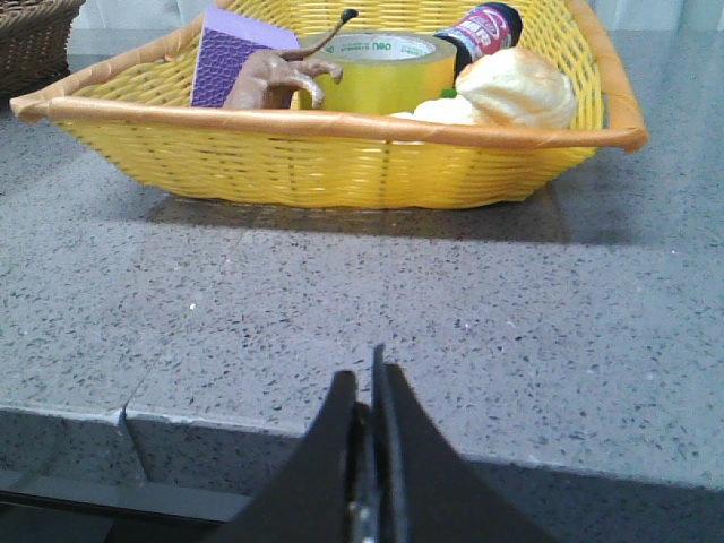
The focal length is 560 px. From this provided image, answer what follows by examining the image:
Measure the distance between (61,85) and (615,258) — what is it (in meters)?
0.290

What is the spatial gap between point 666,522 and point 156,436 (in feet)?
0.543

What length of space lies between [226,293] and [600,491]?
161mm

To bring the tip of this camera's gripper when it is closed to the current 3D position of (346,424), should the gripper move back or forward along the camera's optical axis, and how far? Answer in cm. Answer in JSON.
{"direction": "back", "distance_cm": 2.8}

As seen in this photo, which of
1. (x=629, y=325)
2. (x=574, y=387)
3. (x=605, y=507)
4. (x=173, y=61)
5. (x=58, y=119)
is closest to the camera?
(x=605, y=507)

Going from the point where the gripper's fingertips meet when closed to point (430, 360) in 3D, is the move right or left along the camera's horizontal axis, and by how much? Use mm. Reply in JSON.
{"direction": "right", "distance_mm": 24}

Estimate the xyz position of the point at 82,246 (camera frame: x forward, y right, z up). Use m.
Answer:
(0.284, -0.140, 0.006)

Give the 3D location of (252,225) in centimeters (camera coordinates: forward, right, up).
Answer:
(29.6, -5.6, 1.7)

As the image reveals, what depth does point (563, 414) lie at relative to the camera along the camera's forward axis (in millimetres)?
185

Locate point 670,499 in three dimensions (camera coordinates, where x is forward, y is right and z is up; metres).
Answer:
(0.166, 0.092, -0.071)

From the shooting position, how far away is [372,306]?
0.236m

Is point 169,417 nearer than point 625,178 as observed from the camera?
Yes

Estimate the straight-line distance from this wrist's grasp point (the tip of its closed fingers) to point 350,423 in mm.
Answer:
28

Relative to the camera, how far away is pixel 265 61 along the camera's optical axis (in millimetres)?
320

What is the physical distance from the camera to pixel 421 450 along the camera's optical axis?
0.265 ft

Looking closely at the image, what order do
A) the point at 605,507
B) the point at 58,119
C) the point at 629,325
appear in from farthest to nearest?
1. the point at 58,119
2. the point at 629,325
3. the point at 605,507

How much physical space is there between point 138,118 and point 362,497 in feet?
0.707

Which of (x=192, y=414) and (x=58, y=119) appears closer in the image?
(x=192, y=414)

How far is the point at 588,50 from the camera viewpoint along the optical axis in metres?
0.326

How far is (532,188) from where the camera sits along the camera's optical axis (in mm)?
284

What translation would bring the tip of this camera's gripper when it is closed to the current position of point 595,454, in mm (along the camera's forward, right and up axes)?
(55, 69, -28)

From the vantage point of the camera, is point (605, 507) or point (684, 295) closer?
point (605, 507)

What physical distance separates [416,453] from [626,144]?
0.202 meters

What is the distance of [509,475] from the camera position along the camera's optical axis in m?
0.173

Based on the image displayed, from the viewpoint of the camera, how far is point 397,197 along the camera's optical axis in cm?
29.0

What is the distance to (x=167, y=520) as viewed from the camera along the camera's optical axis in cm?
21.4

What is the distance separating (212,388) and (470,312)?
0.347ft
